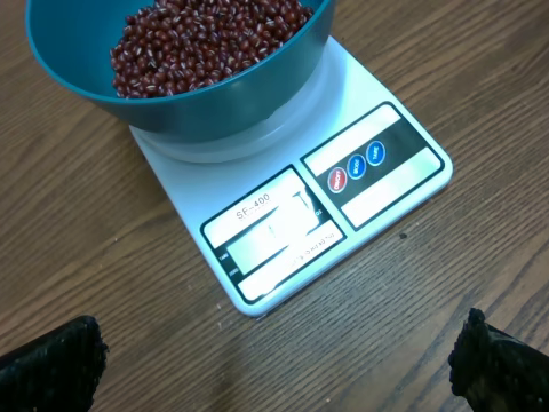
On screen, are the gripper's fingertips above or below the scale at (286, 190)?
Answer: Below.
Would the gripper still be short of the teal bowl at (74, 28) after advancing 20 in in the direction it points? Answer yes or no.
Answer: No.
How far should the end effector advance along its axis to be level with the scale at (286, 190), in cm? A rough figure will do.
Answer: Approx. 13 cm.
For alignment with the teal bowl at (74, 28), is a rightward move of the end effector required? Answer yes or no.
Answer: No.
